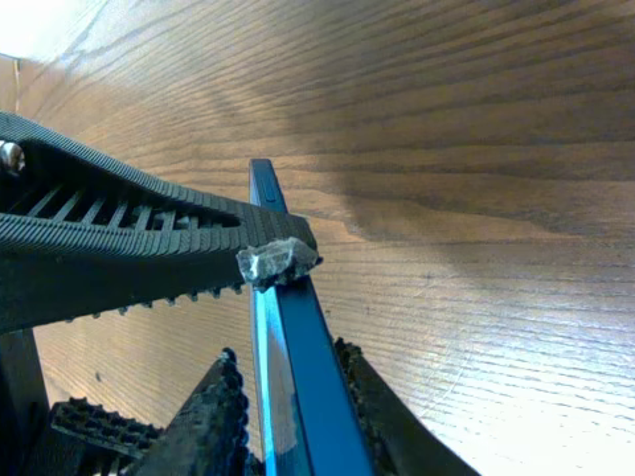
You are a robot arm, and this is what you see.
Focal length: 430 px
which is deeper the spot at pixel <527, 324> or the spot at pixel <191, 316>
spot at pixel <191, 316>

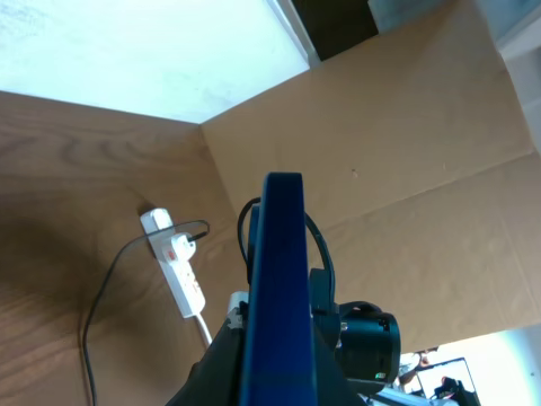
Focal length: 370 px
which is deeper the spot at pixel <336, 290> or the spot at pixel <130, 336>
spot at pixel <336, 290>

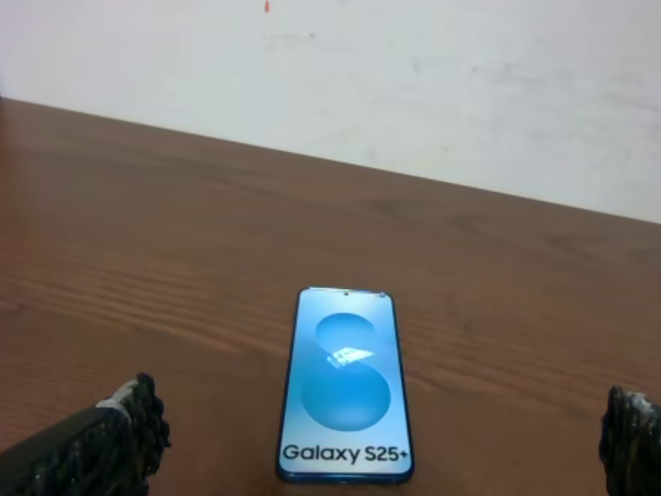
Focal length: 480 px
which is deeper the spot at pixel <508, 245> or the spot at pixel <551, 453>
spot at pixel <508, 245>

